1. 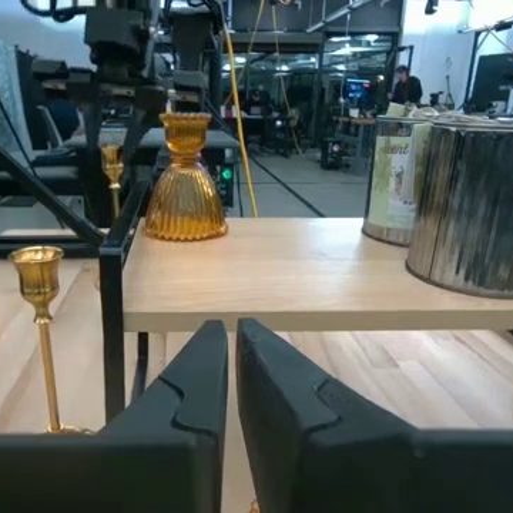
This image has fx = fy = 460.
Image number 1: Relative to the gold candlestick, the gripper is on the right.
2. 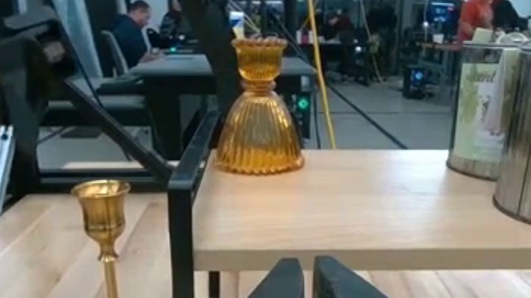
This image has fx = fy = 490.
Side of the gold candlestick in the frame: left.
